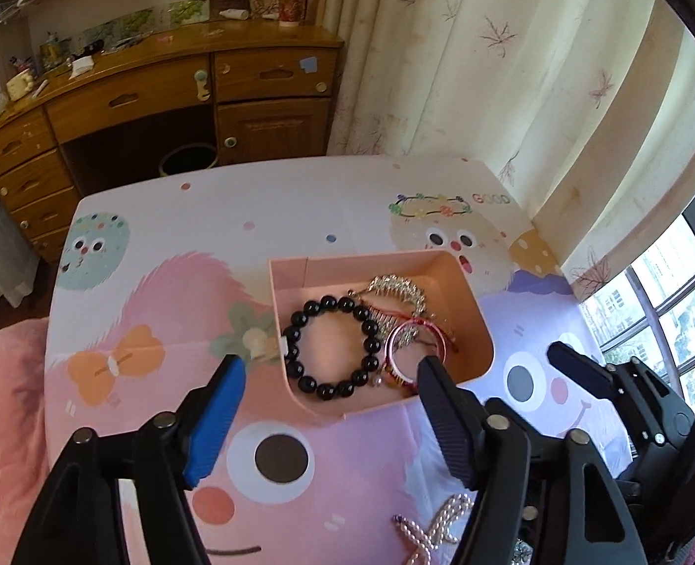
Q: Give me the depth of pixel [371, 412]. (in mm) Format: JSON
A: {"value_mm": 239}
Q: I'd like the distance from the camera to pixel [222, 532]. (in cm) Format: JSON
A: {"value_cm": 16.1}
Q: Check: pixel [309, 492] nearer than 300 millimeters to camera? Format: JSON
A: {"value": true}
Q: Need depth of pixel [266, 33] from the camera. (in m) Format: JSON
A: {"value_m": 0.612}
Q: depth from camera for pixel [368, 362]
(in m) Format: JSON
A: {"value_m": 0.247}
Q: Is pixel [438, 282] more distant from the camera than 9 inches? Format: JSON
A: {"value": true}
